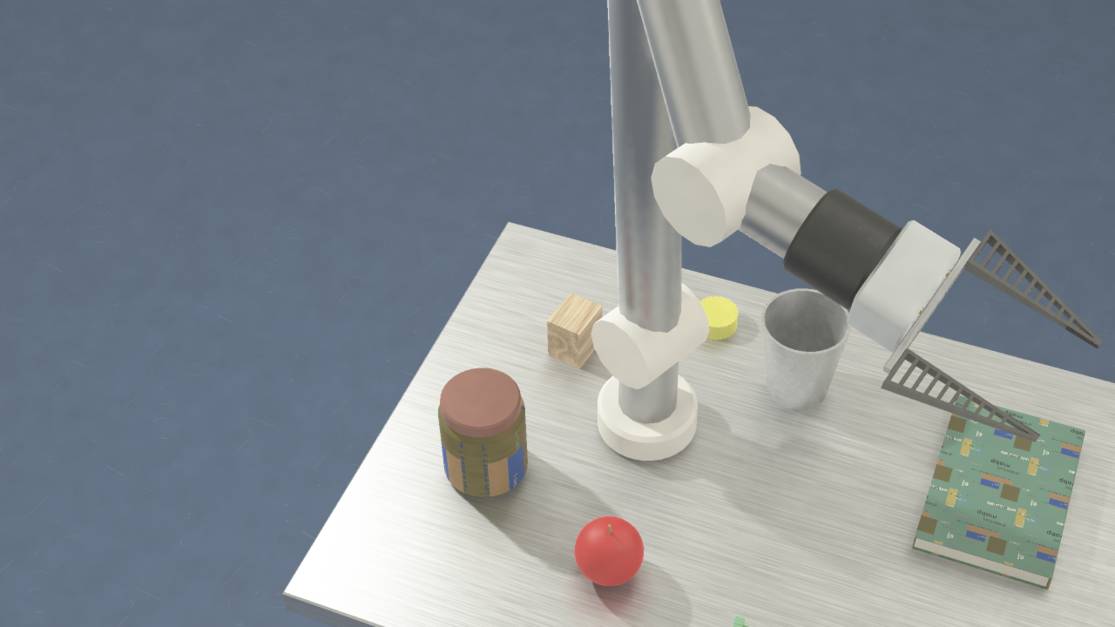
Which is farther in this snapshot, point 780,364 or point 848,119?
point 848,119

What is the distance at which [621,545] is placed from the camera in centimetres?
137.2

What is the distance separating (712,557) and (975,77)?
209.4cm

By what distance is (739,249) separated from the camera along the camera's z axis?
292.8 cm

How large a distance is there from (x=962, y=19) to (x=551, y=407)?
7.119 feet

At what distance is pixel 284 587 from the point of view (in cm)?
243.9

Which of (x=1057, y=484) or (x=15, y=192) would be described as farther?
(x=15, y=192)

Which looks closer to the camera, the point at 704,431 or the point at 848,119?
the point at 704,431

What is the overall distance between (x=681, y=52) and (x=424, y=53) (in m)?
2.310

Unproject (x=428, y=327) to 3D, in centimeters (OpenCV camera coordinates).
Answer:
(-23.0, 2.6, 280.7)

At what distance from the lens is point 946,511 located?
1.433m

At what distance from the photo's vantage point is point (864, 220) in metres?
1.084

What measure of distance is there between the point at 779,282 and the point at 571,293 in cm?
134.1

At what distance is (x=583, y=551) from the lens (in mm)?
1379

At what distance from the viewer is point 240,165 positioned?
3113 millimetres

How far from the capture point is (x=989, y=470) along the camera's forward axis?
4.803 ft

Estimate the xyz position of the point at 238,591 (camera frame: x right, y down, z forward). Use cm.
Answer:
(-49.3, 42.9, 243.5)
